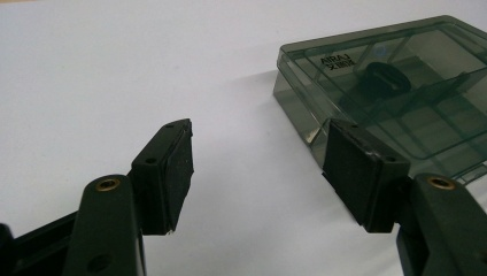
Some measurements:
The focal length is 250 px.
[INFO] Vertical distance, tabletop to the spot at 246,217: 0 mm
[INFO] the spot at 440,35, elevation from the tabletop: 35 mm
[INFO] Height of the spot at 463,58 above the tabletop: 30 mm
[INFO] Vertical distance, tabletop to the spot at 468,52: 37 mm
